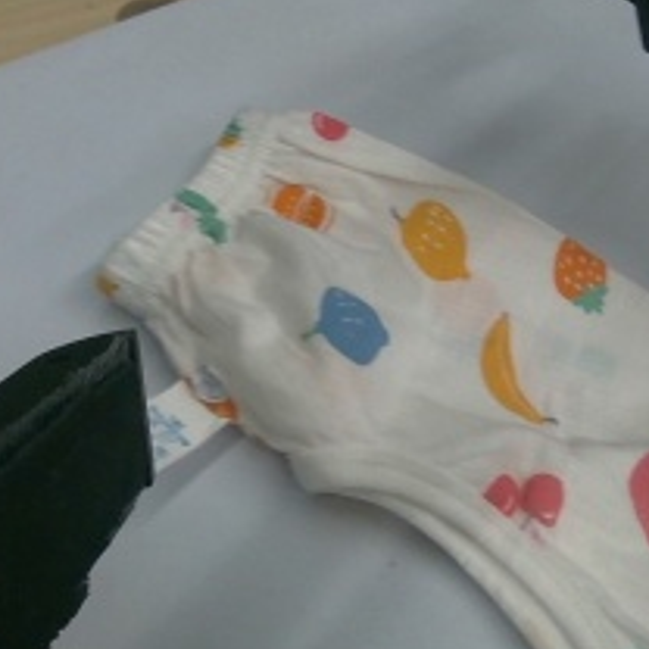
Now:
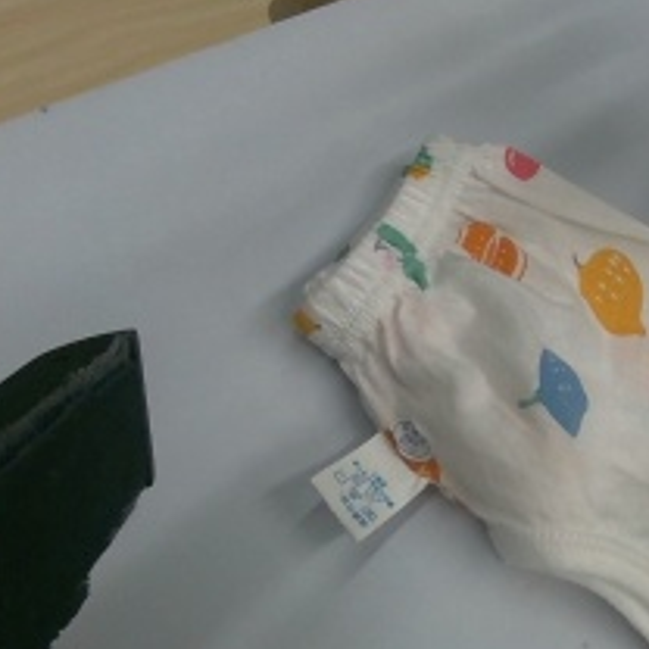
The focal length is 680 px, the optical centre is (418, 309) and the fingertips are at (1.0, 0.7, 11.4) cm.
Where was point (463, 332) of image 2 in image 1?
[259, 280]
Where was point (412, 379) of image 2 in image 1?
[204, 325]
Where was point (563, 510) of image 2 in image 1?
[341, 429]
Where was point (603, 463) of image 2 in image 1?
[403, 391]
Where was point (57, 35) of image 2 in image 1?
out of view
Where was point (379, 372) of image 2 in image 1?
[177, 325]
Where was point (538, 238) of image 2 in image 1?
[352, 195]
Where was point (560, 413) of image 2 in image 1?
[343, 343]
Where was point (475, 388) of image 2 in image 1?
[263, 327]
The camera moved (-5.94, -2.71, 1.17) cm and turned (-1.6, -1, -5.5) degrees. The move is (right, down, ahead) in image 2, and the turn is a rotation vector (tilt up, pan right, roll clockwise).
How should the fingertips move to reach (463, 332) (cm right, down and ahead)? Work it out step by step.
Same point in image 1: (259, 280)
Lens distortion: small
Corrected for the turn = (259, 280) rotated by (1.6, 1, 5.5) degrees = (276, 247)
Disparity in x = 276 - 463 = -187 px
Pixels from centre = 276 - 418 = -142 px
Depth = (focal length * move right - pixels from centre * move ahead) / disparity = (680 * (-5.94) - (-142) * 1.17) / (-187) = (-4039.2 - (-166.14)) / (-187) = -3873.06 / (-187) = 20.7 cm
Right of the camera = (x - centre x) * depth / focal length = (463 - 418) * 20.7 / 680 = 1.4 cm
Down from the camera = (y - centre y) * depth / focal length = (332 - 309) * 20.7 / 680 = 0.7 cm
From the fingertips = (right, down, depth) - fingertips = (1.4, 0.7, 20.7) - (1.0, 0.7, 11.4) = (0.4, 0.0, 9.3) cm
If I closed now, would that point be between the fingertips? no
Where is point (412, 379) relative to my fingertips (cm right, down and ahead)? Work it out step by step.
Same point in image 1: (204, 325)
Lens distortion: small
Corrected for the turn = (204, 325) rotated by (1.6, 1, 5.5) degrees = (217, 286)
Disparity in x = 217 - 412 = -195 px
Pixels from centre = 217 - 418 = -201 px
Depth = (focal length * move right - pixels from centre * move ahead) / disparity = (680 * (-5.94) - (-201) * 1.17) / (-195) = (-4039.2 - (-235.17)) / (-195) = -3804.03 / (-195) = 19.5 cm
Right of the camera = (x - centre x) * depth / focal length = (412 - 418) * 19.5 / 680 = -0.2 cm
Down from the camera = (y - centre y) * depth / focal length = (379 - 309) * 19.5 / 680 = 2.0 cm
From the fingertips = (right, down, depth) - fingertips = (-0.2, 2.0, 19.5) - (1.0, 0.7, 11.4) = (-1.2, 1.3, 8.1) cm
If I closed now, would that point be between the fingertips? no
